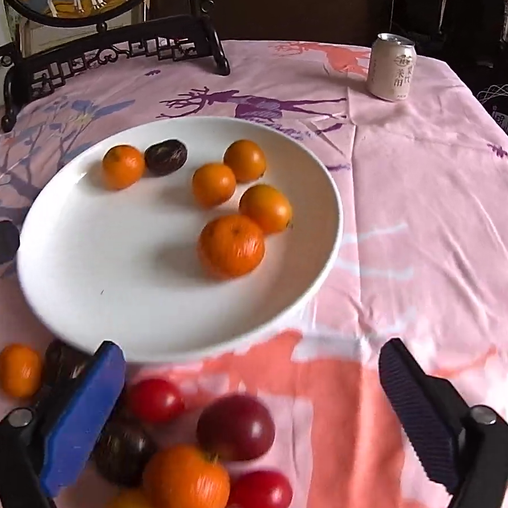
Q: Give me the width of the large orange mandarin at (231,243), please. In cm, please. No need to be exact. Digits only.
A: 4
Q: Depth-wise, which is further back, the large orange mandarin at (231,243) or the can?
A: can
